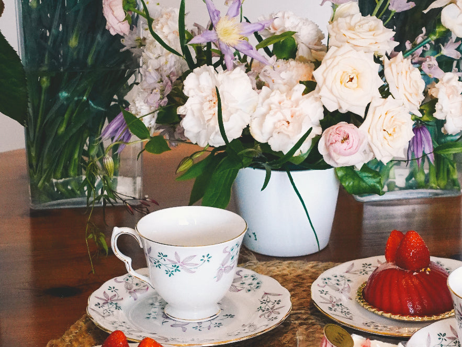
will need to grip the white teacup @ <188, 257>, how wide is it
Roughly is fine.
~9 centimetres
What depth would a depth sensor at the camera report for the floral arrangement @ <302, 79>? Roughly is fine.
~113 centimetres
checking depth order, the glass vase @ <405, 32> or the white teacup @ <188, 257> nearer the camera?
The white teacup
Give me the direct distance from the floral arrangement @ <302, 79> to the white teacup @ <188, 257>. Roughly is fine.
~23 centimetres
